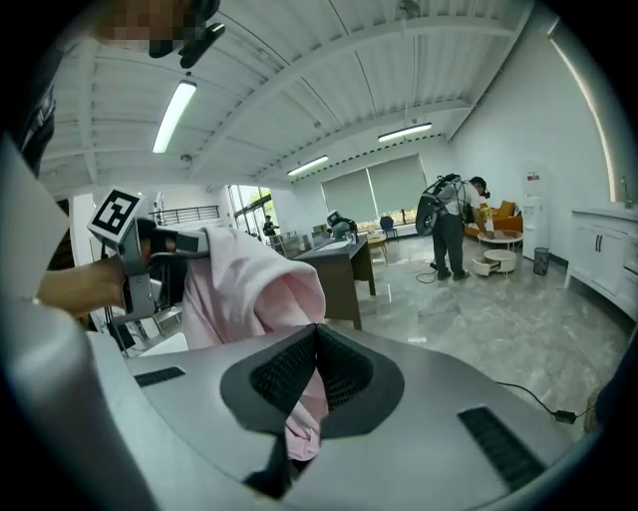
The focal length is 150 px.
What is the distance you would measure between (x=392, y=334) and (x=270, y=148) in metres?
3.815

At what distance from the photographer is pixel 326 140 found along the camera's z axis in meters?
2.880

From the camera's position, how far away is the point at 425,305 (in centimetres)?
127.5

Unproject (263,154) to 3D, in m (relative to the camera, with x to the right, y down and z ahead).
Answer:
(-1.250, -2.294, 2.979)

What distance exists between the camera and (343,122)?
2.410 meters

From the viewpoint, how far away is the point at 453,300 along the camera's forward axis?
1.164m

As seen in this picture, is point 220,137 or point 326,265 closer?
point 326,265

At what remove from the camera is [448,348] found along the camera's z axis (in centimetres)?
74.3

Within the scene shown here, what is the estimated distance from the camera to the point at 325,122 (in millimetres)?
2338

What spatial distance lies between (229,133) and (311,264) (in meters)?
2.335

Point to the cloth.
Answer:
[249, 290]

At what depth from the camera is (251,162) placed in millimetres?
3148

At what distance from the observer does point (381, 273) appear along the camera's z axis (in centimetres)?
233.7

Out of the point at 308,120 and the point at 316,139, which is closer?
the point at 308,120

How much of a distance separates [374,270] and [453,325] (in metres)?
1.667

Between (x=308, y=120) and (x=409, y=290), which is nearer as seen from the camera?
(x=409, y=290)

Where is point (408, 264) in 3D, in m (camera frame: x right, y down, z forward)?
(1.538, 0.175, 2.378)

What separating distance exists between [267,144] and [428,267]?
3736mm
